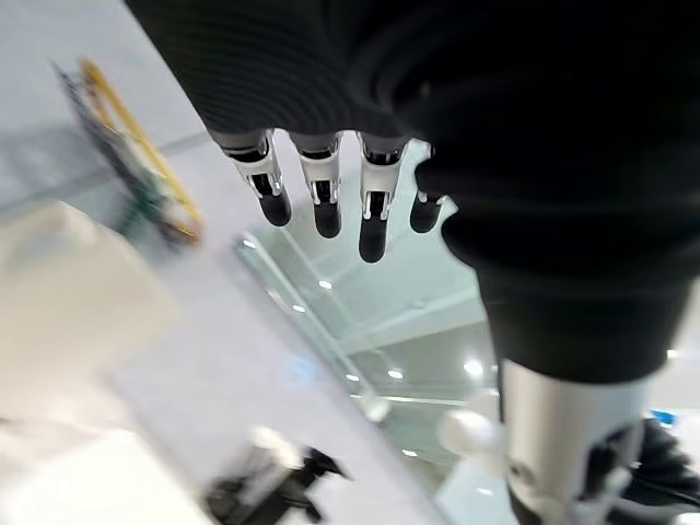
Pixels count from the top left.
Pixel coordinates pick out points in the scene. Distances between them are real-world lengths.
The distance separating point (576,327) and point (92,468) is roughly 471 mm.
From where the picture was taken, point (89,448) is about 354 mm away.
The distance separating point (585,336) and point (592,358) is roughly 7 mm.
